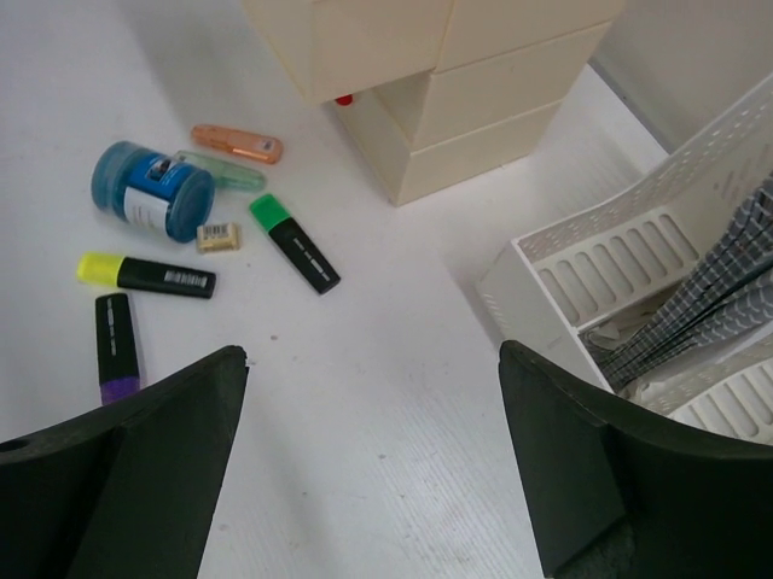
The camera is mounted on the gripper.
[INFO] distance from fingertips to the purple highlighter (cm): 29
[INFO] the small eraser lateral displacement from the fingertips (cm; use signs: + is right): -14
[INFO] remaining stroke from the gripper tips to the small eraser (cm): 22
